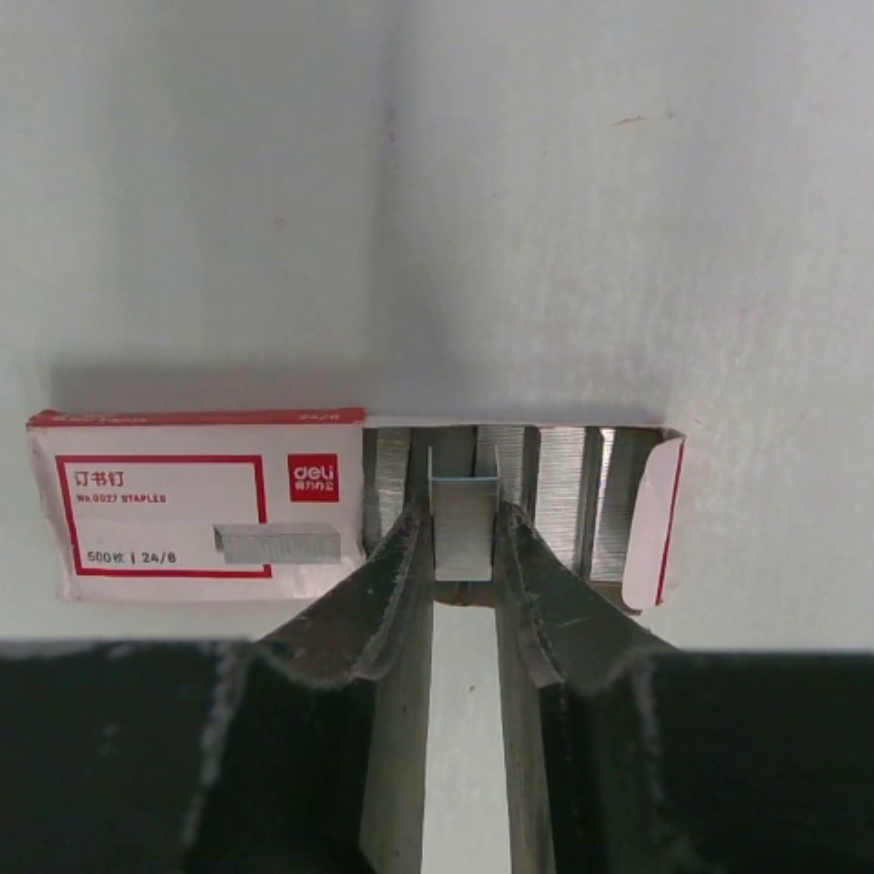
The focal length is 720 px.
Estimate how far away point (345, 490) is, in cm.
14.2
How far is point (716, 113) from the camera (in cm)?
13.5
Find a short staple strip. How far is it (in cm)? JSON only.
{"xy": [463, 497], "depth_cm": 14.6}
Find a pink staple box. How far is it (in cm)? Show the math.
Pixel: (192, 519)
Opposite edges: (45, 506), (361, 504)
Span in pixels = sqrt((361 - 45)**2 + (506 - 504)**2) = 316 px
True span ~ 6.6 cm
Depth = focal length * true span / span in pixels = 720 * 6.6 / 316 = 15.0 cm
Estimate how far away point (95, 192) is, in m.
0.139
